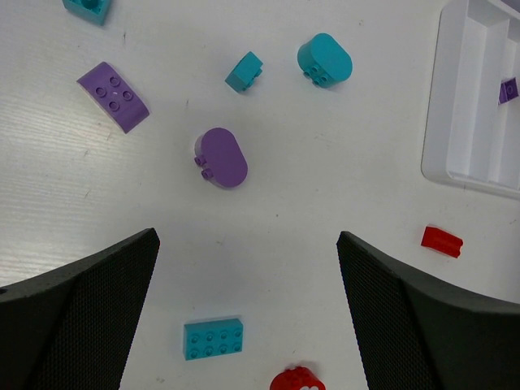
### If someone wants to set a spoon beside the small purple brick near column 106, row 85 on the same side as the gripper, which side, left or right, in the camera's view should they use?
Right

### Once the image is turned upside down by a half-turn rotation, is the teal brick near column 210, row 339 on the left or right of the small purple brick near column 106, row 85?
Left

